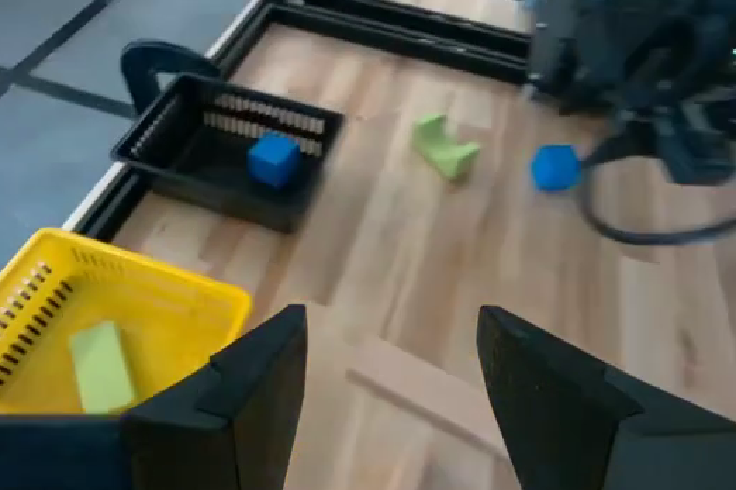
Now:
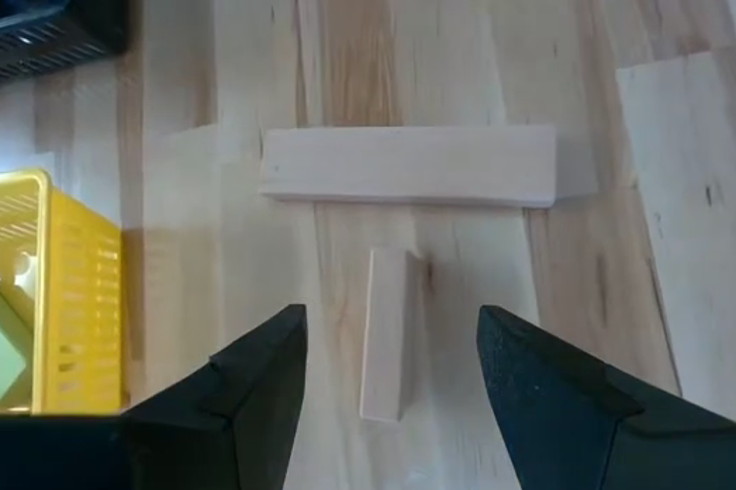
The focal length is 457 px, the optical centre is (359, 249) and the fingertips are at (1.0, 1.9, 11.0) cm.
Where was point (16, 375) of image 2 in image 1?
[121, 404]
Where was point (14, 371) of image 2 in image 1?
[122, 400]
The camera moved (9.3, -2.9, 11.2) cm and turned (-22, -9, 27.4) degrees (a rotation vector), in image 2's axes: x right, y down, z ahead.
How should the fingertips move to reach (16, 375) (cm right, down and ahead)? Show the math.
Match in image 1: (121, 404)
Lens distortion: small
Corrected for the turn = (121, 404) rotated by (22, 9, -27.4) degrees = (265, 289)
Shift in x = 265 - 16 = 249 px
Pixels from centre = 265 - 359 = -94 px
Depth = (focal length · move right - pixels from centre · move ahead) / shift = (457 · 9.3 - (-94) · 11.2) / 249 = (4250.1 - (-1052.8)) / 249 = 5302.9 / 249 = 21.3 cm
Right of the camera ≈ -16.2 cm
Down from the camera ≈ 6.0 cm
Offset = (right, down, depth) - fingertips = (-16.2, 6.0, 21.3) - (1.0, 1.9, 11.0) = (-17.2, 4.1, 10.3) cm
Between the fingers? no
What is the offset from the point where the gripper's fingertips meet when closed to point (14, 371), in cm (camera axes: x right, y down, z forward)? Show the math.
Match in image 1: (122, 400)
Lens distortion: small
Corrected for the turn = (122, 400) rotated by (22, 9, -27.4) degrees = (263, 286)
Shift in x = 263 - 14 = 249 px
Pixels from centre = 263 - 359 = -96 px
Depth = (focal length · move right - pixels from centre · move ahead) / shift = (457 · 9.3 - (-96) · 11.2) / 249 = (4250.1 - (-1075.2)) / 249 = 5325.3 / 249 = 21.4 cm
Right of the camera ≈ -16.4 cm
Down from the camera ≈ 5.8 cm
Offset = (right, down, depth) - fingertips = (-16.4, 5.8, 21.4) - (1.0, 1.9, 11.0) = (-17.4, 3.9, 10.4) cm
Between the fingers? no
